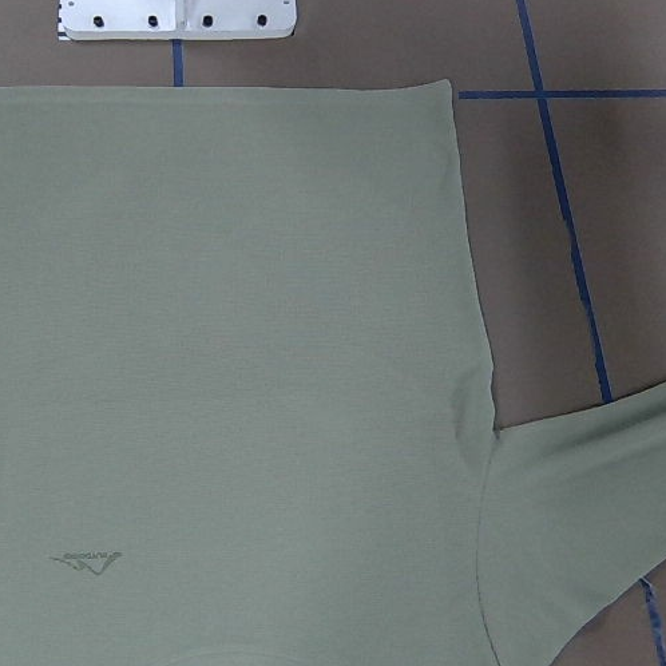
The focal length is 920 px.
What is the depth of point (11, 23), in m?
1.026
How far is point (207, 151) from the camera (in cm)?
96.6
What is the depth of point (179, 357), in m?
0.869
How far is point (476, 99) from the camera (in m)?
1.017
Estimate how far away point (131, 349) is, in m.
0.873
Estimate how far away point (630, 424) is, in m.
0.846
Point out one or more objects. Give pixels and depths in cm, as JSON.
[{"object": "green long-sleeve shirt", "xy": [207, 502], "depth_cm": 81.4}]
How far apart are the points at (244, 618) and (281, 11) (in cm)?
65.8
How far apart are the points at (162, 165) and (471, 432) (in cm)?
41.1
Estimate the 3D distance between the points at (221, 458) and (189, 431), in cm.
3.8
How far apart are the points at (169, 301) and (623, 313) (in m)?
0.451
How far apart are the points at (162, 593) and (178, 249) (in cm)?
33.1
